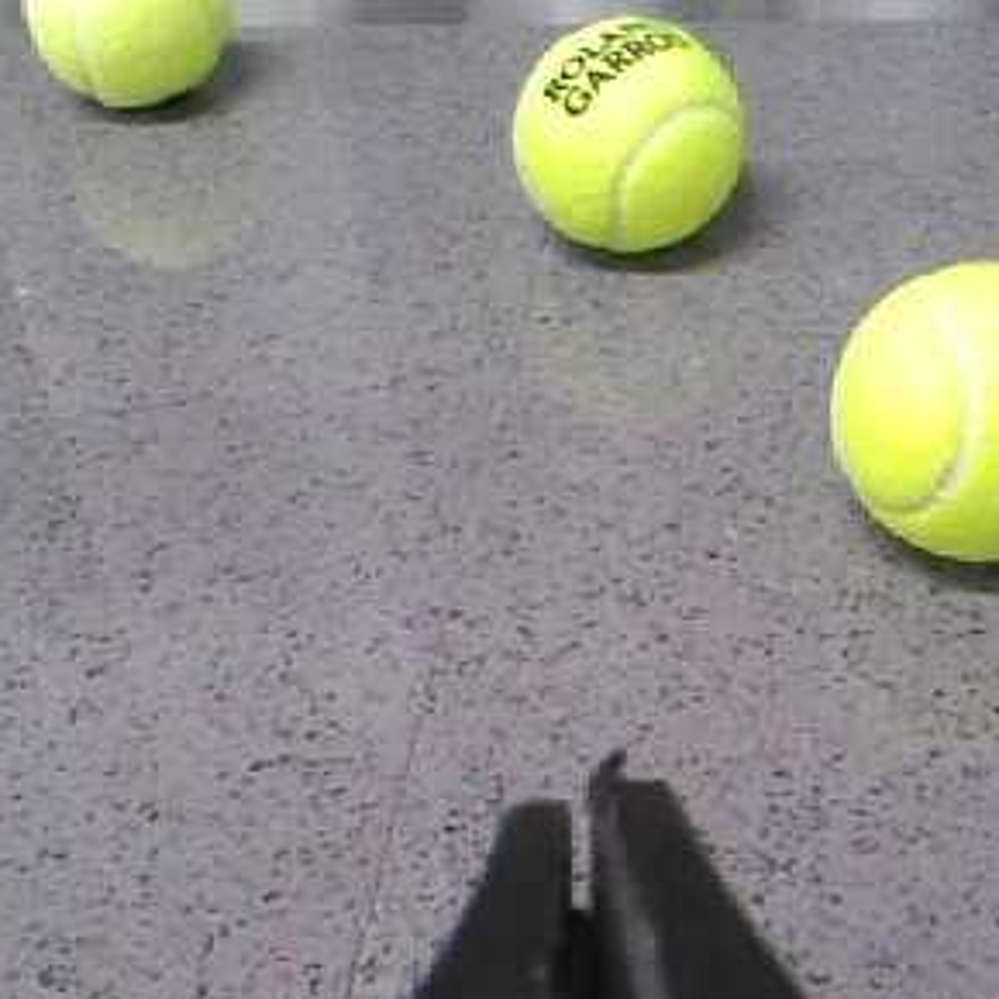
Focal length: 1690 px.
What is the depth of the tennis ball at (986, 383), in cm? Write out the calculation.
Physical size ≈ 6.4 cm
Edges: (986, 263), (986, 559)
Size in pixels = 559 − 263 = 296 px
Distance from the camera = focal length × physical size ÷ size in pixels = 1690 × 6.4 ÷ 296 = 36.5 cm
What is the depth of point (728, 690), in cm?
35.9
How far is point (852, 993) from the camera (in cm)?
29.8
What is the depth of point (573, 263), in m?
0.507
